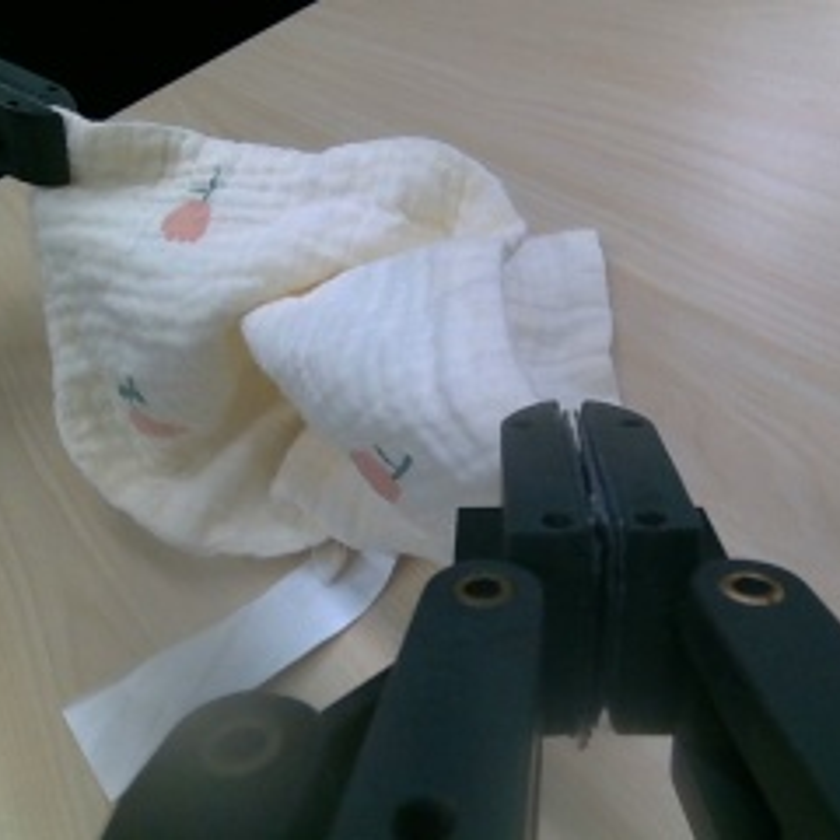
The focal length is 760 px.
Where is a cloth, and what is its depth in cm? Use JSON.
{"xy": [316, 309], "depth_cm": 18.1}
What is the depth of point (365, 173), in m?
0.204
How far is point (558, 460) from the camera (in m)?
0.090
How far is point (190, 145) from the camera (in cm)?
21.8
